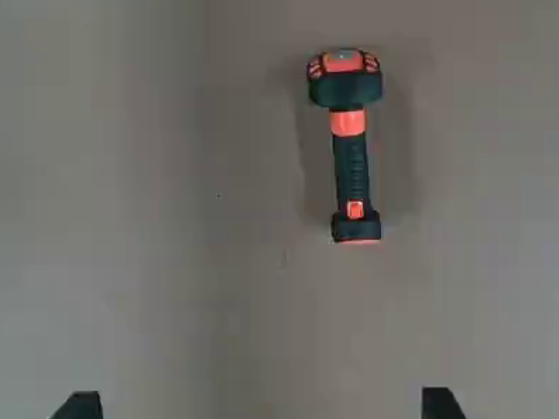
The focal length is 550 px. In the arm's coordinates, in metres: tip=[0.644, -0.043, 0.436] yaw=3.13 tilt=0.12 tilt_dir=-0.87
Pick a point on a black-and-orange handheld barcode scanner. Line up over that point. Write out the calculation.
Black-and-orange handheld barcode scanner: pixel (343, 78)
Going straight down, the gripper lands at: (321, 242)
Offset right in the image ≈ 0.023 m
Offset up in the image ≈ 0.155 m
Image right, in the arm's axes = (cos(yaw), sin(yaw)) = (cos(3.13), sin(3.13)) = (-1.000, 0.012)
Image up, in the arm's axes = (-sin(yaw), cos(yaw)) = (-0.012, -1.000)
Move = offset right * image right + offset up * image up = 0.023 * (-1.000, 0.012) + 0.155 * (-0.012, -1.000) = (-0.025, -0.155) m
Target = tip + move = (0.644, -0.043) + (-0.025, -0.155) = (0.619, -0.198) m
Length of the move = sqrt((-0.025)^2 + (-0.155)^2) = 0.157 m
Already lined up (within 0.02 m)? 0.157 >= 0.02, so no
